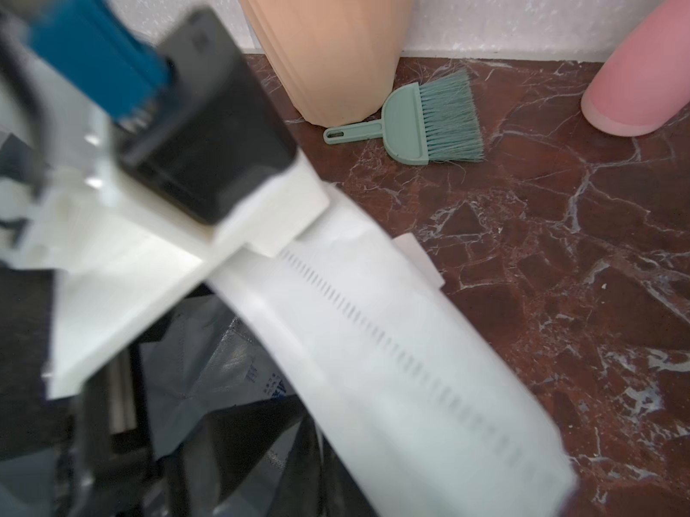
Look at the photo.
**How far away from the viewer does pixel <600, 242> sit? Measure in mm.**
323 millimeters.

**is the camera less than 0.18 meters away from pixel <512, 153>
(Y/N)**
N.

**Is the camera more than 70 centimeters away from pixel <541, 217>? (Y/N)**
N.

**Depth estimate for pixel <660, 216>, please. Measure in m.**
0.32 meters.

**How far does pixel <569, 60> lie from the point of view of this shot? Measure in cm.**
40 centimeters.

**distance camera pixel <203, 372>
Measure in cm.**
32 centimeters.

